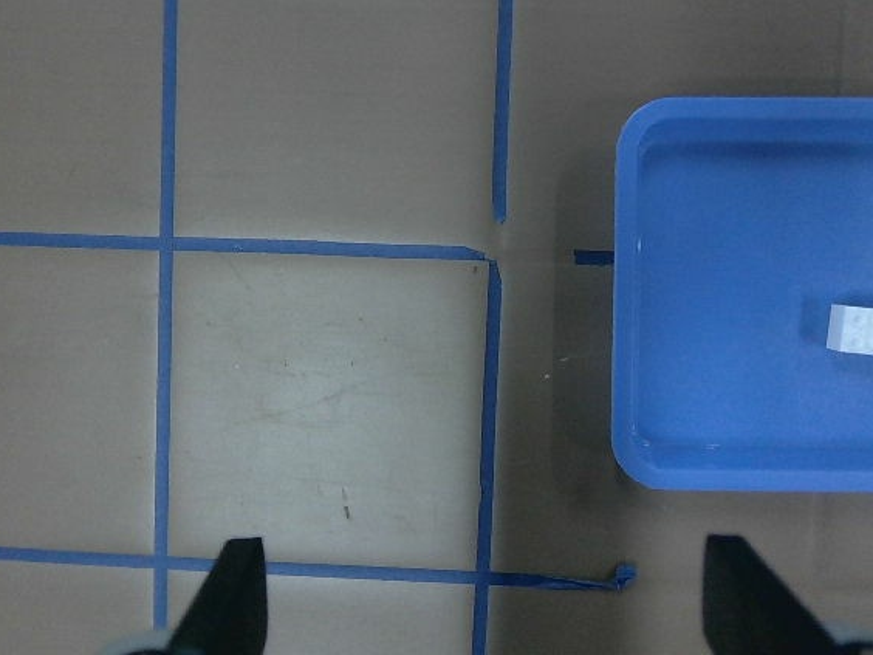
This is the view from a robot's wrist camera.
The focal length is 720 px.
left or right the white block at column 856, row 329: right
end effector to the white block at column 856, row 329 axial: 337 mm
